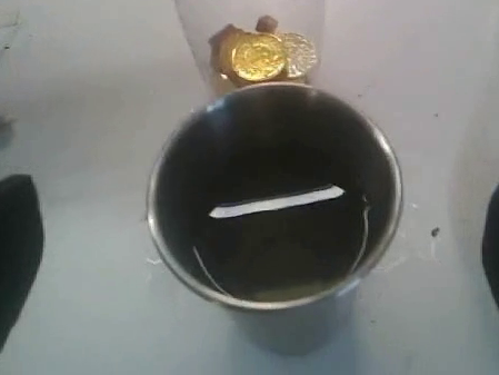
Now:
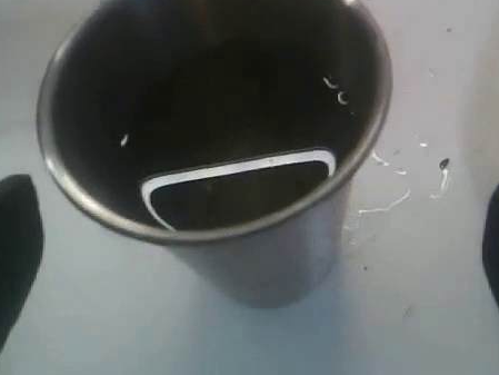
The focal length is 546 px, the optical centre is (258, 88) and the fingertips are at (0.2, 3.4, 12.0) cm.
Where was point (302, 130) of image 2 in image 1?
[327, 211]
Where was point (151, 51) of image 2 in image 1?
[219, 151]
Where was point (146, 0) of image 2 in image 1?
[220, 115]
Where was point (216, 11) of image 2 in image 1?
[268, 121]
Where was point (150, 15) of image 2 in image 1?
[222, 125]
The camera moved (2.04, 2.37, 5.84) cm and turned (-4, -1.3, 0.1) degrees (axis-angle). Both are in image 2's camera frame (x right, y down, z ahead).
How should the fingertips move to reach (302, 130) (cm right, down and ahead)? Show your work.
In image 1: (327, 211)
Lens distortion: small
Without the rotation = (327, 211) rotated by (4, 1.3, -0.1) degrees = (339, 172)
Shift in y = 172 − 130 = 42 px
Pixels from centre = 172 − 88 = 84 px
Depth = (focal length × move down − pixels from centre × move ahead) / shift = (546 × 2.37 − 84 × 5.84) / 42 = (1294.02 − 490.56) / 42 = 803.46 / 42 = 19.1 cm
Right of the camera = (x − centre x) × depth / focal length = (302 − 258) × 19.1 / 546 = 1.5 cm
Down from the camera = (y − centre y) × depth / focal length = (130 − 88) × 19.1 / 546 = 1.5 cm
From the fingertips = (right, down, depth) − fingertips = (1.5, 1.5, 19.1) − (0.2, 3.4, 12.0) = (1.3, -1.9, 7.1) cm
If I closed now, would that point be between the fingertips? no
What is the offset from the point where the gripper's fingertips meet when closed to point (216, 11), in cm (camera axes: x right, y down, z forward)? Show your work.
In image 1: (268, 121)
Lens distortion: small
Without the rotation = (268, 121) rotated by (4, 1.3, -0.1) degrees = (280, 83)
Shift in y = 83 − 11 = 72 px
Pixels from centre = 83 − 88 = -5 px
Depth = (focal length × move down − pixels from centre × move ahead) / shift = (546 × 2.37 − (-5) × 5.84) / 72 = (1294.02 − (-29.2)) / 72 = 1323.22 / 72 = 18.4 cm
Right of the camera = (x − centre x) × depth / focal length = (216 − 258) × 18.4 / 546 = -1.4 cm
Down from the camera = (y − centre y) × depth / focal length = (11 − 88) × 18.4 / 546 = -2.6 cm
From the fingertips = (right, down, depth) − fingertips = (-1.4, -2.6, 18.4) − (0.2, 3.4, 12.0) = (-1.6, -6.0, 6.4) cm
If I closed now, would that point be between the fingertips? no
